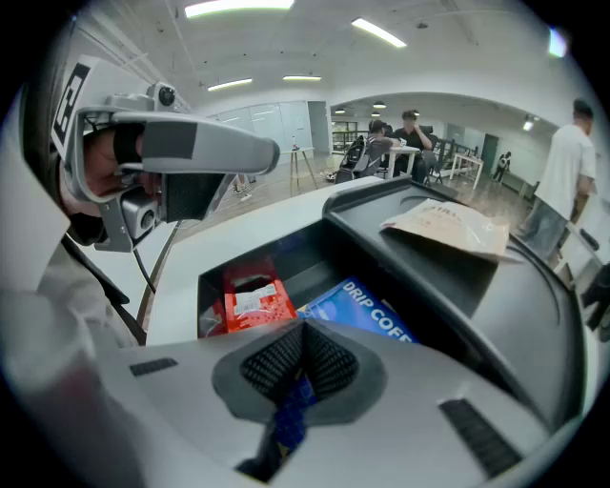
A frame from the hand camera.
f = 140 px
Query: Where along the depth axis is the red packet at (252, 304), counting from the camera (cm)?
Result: 11.6 cm
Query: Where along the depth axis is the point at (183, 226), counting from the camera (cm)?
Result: 219.4 cm
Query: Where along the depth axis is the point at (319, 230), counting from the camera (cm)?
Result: 12.9 cm
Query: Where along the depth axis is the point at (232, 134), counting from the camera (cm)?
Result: 5.6 cm
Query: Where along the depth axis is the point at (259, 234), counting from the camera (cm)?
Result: 25.1 cm
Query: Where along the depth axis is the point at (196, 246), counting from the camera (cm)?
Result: 24.7 cm
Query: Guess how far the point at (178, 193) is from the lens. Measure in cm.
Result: 8.0 cm
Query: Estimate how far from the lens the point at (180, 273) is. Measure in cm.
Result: 19.9 cm
